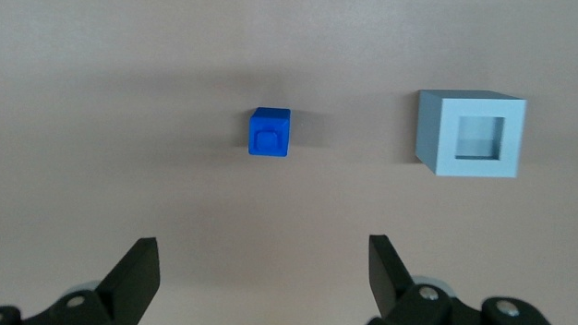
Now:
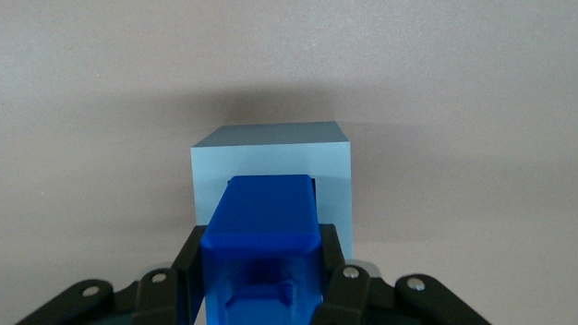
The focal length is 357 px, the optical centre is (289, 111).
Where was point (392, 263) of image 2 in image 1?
[512, 178]
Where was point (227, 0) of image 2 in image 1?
[437, 16]
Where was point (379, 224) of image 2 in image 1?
hidden
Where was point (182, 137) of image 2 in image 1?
[398, 95]
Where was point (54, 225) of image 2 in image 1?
[310, 145]
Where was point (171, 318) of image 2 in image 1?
on the gripper
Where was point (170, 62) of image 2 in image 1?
[397, 50]
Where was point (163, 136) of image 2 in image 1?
[387, 94]
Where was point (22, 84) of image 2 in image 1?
[304, 58]
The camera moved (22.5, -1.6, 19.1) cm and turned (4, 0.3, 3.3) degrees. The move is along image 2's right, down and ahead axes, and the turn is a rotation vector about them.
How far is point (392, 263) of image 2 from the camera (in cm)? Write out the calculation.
Match in image 1: (512, 178)
Lens distortion: small
With the camera's turn undone = (512, 178) rotated by (-4, -0.3, -3.3) degrees = (517, 191)
Disparity in x = 517 - 392 = 125 px
Pixels from centre = 517 - 289 = 228 px
Depth = (focal length * move right - pixels from centre * move ahead) / disparity = (357 * 22.5 - 228 * 19.1) / 125 = (8032.5 - 4354.8) / 125 = 3677.7 / 125 = 29.4 cm
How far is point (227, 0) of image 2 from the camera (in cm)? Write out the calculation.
Match in image 1: (437, 16)
Lens distortion: small
With the camera's turn undone = (437, 16) rotated by (-4, -0.3, -3.3) degrees = (427, 34)
Disparity in x = 427 - 227 = 200 px
Pixels from centre = 427 - 289 = 138 px
Depth = (focal length * move right - pixels from centre * move ahead) / disparity = (357 * 22.5 - 138 * 19.1) / 200 = (8032.5 - 2635.8) / 200 = 5396.7 / 200 = 27.0 cm
